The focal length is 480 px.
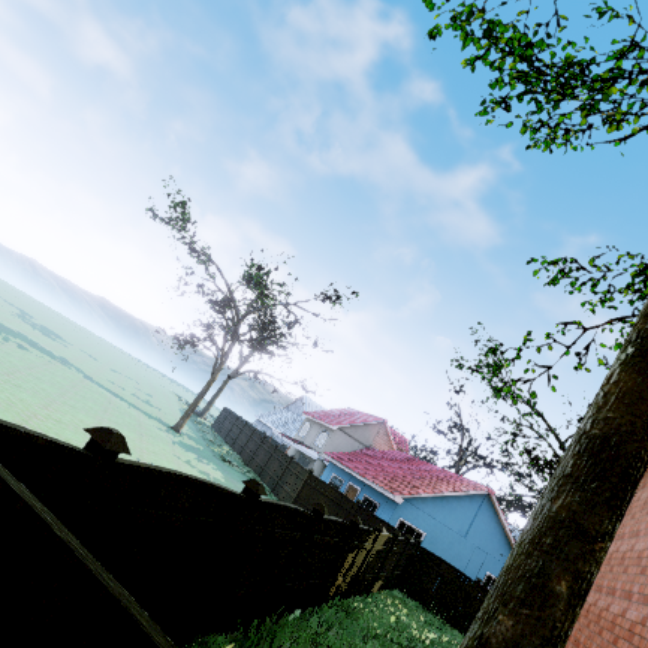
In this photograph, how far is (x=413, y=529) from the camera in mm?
26784

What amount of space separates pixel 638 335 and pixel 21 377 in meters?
19.3

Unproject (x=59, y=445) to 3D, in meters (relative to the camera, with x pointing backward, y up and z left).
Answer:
(-3.60, -0.93, 2.03)

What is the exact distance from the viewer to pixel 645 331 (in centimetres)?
421

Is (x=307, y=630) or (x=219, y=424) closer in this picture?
(x=307, y=630)

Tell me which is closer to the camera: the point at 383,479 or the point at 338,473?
the point at 383,479

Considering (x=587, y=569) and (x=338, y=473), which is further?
(x=338, y=473)

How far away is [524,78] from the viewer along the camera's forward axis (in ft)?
25.9

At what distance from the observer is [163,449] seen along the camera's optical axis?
21.0 meters

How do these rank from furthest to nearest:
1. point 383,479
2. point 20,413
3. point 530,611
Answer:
point 383,479
point 20,413
point 530,611

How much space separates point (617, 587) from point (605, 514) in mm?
5165

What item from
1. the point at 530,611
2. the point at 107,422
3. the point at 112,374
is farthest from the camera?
the point at 112,374

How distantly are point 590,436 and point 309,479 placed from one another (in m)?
23.1

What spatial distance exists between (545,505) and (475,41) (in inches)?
267

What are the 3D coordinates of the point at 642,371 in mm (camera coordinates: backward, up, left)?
(-4047, -404, -2635)

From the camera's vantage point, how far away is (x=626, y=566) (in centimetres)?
763

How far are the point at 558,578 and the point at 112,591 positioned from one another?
3.32 meters

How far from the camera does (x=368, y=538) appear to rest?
45.2ft

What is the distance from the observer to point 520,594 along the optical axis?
3.80m

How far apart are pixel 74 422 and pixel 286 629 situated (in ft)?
33.0

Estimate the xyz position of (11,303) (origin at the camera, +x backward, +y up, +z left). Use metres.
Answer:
(-50.57, 2.17, 33.73)

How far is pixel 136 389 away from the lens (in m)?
42.6

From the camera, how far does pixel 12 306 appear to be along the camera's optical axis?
4812 cm
